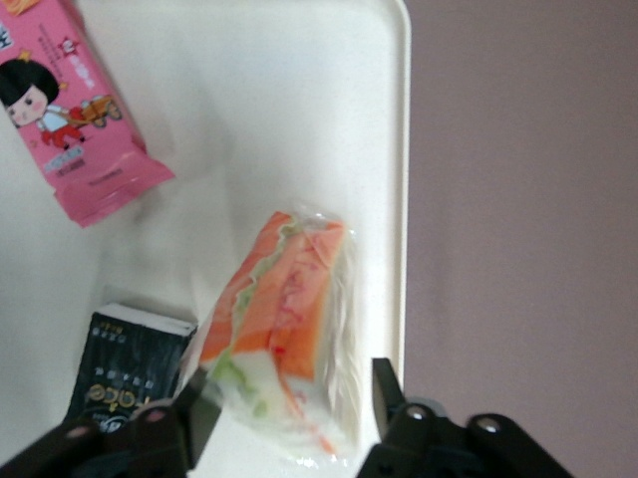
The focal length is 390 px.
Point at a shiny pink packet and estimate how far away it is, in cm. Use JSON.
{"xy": [75, 109], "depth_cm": 18.4}
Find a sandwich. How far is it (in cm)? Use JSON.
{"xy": [284, 328], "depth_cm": 13.2}
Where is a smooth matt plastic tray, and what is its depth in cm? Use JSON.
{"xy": [383, 119], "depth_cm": 22.8}
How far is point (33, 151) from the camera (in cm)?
18.5
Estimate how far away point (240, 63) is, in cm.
22.1
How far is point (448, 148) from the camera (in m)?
0.233
